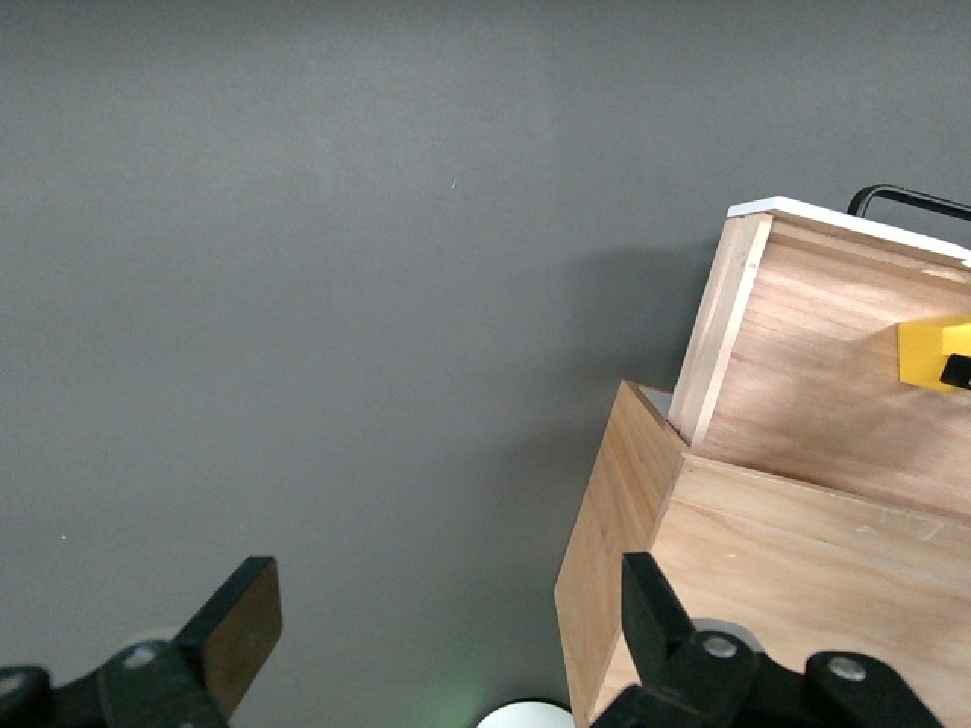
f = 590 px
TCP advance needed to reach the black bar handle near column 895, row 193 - 276 mm
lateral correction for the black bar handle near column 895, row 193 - Right
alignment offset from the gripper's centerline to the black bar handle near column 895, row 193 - 305 mm right, then 168 mm up
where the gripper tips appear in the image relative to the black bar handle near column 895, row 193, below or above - Below
